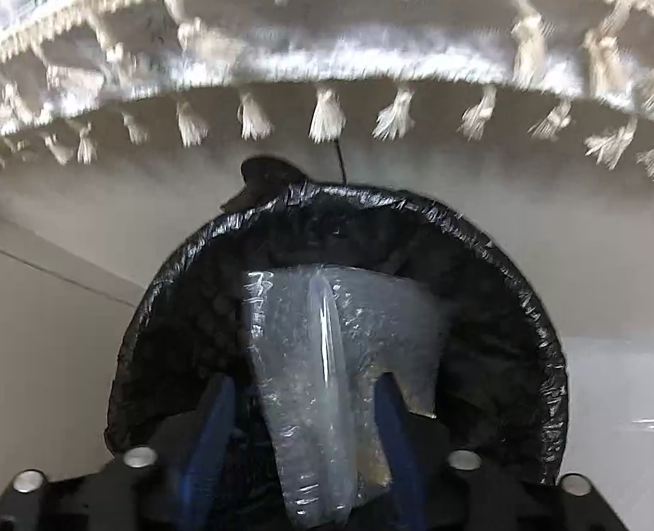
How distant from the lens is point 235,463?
0.288 m

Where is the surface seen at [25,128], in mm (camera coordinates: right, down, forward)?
(-148, -72, 142)

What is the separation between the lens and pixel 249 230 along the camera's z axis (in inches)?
9.74

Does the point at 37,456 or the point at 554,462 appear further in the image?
the point at 37,456

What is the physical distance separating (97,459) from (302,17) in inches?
29.28

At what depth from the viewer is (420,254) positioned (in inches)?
10.14

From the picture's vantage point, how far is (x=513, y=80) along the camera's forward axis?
0.106 metres

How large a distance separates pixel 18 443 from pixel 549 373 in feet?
2.055

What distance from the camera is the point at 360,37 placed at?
0.347ft

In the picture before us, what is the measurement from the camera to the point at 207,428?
3.50 inches

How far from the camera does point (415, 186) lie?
236 mm

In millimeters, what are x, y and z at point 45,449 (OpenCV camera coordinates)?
(-432, 279, 436)

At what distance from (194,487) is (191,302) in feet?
0.652

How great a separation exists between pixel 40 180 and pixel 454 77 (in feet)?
1.091

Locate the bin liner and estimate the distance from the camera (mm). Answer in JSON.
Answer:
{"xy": [539, 370], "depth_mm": 195}

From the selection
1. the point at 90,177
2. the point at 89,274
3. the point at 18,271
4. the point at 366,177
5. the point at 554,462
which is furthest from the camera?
the point at 89,274

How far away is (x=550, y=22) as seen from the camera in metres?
0.078

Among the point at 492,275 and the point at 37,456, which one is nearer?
the point at 492,275
